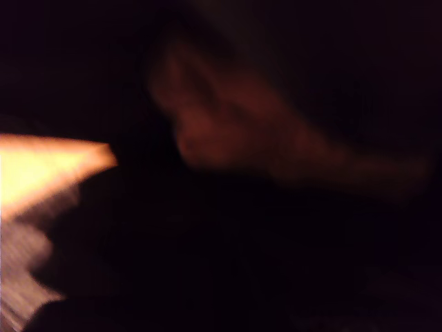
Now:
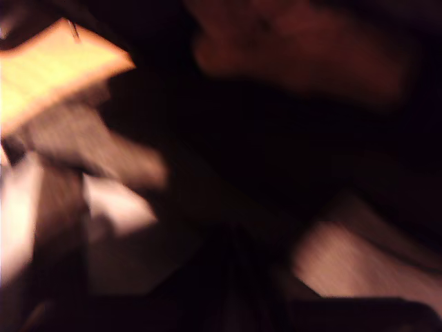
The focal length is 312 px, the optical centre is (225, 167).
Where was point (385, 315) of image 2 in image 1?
on the gripper
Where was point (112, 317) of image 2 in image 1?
on the gripper
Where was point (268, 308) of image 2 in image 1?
on the gripper
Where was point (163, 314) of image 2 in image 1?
on the gripper
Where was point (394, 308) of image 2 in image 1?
on the gripper
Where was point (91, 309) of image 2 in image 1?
on the gripper
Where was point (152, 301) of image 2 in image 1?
on the gripper
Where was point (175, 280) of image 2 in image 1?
on the gripper
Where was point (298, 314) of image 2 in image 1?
on the gripper
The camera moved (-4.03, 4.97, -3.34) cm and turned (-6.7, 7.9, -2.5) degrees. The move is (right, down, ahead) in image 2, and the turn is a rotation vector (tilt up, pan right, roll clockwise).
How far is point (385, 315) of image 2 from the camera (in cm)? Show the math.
Match in image 1: it moves with the camera, so can't triangulate
Depth ≈ 5.4 cm
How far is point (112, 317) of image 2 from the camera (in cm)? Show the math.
Match in image 1: it moves with the camera, so can't triangulate
Depth ≈ 5.3 cm
